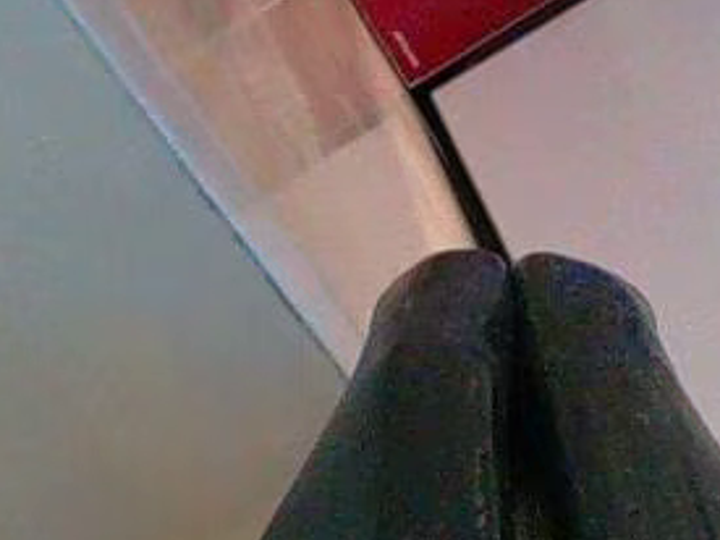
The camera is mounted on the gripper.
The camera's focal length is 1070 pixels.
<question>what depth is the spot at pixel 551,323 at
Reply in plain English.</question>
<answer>I'd say 8.1 centimeters.</answer>
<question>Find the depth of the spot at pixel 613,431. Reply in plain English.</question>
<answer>Close to 6.8 centimeters.</answer>
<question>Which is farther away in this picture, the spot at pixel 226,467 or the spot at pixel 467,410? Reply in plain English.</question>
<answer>I think the spot at pixel 226,467.</answer>
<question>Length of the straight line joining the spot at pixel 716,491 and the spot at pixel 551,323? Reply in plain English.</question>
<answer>2.0 centimeters or so.</answer>
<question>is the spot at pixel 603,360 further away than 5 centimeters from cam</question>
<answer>yes</answer>
